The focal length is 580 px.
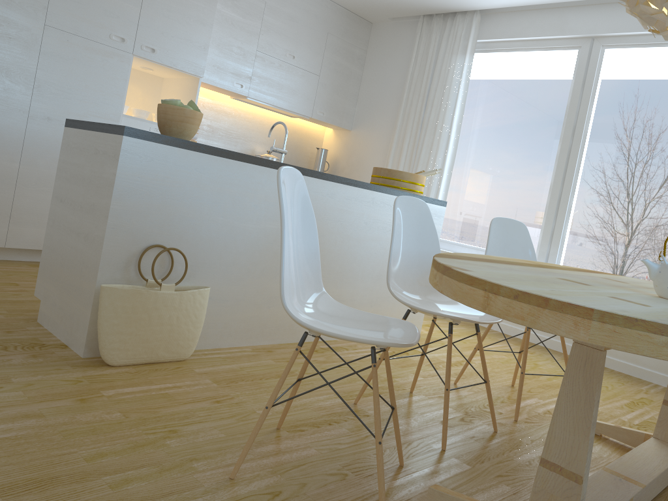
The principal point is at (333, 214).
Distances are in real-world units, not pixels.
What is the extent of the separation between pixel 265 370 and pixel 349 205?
111 centimetres

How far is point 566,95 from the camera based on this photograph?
469cm

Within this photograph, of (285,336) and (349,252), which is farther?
(349,252)

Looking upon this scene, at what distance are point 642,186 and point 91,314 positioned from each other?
3.81 m

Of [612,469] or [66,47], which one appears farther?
[66,47]

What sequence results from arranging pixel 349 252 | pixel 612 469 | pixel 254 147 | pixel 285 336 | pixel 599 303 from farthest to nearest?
pixel 254 147 > pixel 349 252 > pixel 285 336 > pixel 612 469 > pixel 599 303

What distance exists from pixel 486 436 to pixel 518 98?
11.1ft

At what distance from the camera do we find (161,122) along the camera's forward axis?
101 inches

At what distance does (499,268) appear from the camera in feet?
5.33

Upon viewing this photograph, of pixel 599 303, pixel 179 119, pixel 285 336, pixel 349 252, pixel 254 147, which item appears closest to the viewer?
pixel 599 303

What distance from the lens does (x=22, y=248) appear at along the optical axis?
153 inches

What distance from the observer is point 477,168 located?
17.0 ft

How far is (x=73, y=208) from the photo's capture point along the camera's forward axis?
254 cm

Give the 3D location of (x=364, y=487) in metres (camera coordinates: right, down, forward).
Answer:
(0.09, 0.82, 1.72)

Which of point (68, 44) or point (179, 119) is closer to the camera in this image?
point (179, 119)

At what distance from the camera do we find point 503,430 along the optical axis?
2.45 metres

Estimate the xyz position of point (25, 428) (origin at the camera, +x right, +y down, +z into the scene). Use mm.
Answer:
(-897, 624, 1677)

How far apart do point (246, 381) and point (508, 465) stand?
1.07m

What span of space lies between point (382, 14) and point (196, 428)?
4.81m

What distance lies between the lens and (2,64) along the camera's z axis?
3.54 meters

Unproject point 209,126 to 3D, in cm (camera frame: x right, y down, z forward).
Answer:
(-115, -81, 535)

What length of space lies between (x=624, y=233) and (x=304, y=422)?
3.19 metres

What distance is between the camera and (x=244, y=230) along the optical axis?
9.22 feet
